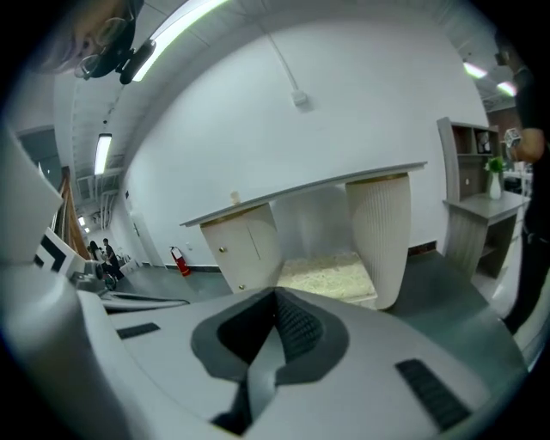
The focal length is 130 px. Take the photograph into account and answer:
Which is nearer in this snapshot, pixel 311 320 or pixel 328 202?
pixel 311 320

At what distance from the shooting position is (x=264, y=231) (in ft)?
1.945

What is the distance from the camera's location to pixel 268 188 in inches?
37.10

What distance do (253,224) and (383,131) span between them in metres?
0.987

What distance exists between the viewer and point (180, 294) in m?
1.250

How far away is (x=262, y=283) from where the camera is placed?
0.606 m

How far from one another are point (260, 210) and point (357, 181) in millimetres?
415

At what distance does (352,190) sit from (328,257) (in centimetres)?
29.9

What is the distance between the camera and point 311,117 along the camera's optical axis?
697mm

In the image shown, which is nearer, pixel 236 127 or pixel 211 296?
pixel 236 127

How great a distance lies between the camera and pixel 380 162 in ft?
2.172

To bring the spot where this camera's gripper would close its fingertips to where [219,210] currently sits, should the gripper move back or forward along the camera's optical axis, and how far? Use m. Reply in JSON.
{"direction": "forward", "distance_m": 0.312}

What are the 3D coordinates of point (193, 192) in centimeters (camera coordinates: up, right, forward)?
(28.6, -82.4, 116.7)

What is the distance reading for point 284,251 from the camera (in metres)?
1.084

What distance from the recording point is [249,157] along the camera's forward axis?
2.964 feet

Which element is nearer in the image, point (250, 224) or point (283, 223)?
point (250, 224)

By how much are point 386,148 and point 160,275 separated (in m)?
3.351

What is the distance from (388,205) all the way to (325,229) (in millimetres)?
557

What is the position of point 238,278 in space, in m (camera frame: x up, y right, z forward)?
(-0.280, -0.180, 0.586)

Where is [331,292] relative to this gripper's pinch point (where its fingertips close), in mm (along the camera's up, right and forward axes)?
(-168, 180, 248)

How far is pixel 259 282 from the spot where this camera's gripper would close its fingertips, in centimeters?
55.8

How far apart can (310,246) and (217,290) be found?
104.2 cm

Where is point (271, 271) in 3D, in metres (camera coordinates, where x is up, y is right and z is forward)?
(-0.255, -0.018, 0.625)

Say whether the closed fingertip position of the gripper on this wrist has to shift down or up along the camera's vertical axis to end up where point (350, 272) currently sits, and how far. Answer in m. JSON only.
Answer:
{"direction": "down", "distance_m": 0.127}

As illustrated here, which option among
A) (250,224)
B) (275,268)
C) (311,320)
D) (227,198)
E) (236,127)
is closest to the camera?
(311,320)

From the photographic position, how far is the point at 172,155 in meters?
1.108

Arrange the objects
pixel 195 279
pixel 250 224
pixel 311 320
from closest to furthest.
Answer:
pixel 311 320, pixel 250 224, pixel 195 279
